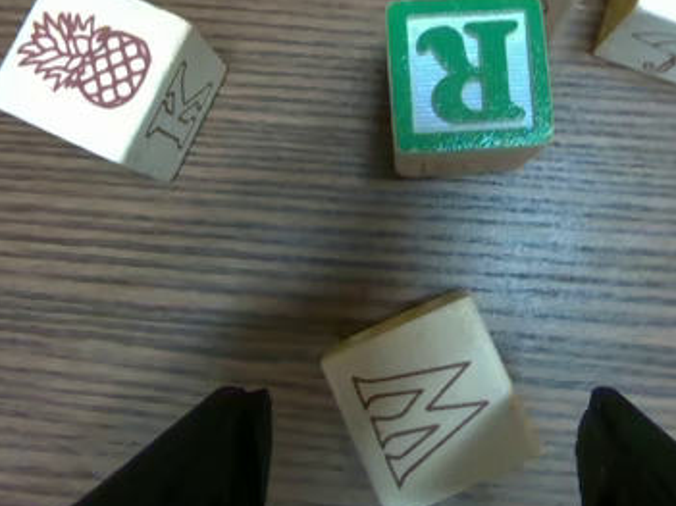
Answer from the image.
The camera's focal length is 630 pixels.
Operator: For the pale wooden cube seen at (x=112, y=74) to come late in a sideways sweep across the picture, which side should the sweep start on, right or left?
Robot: right
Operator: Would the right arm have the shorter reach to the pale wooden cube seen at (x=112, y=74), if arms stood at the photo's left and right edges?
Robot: no
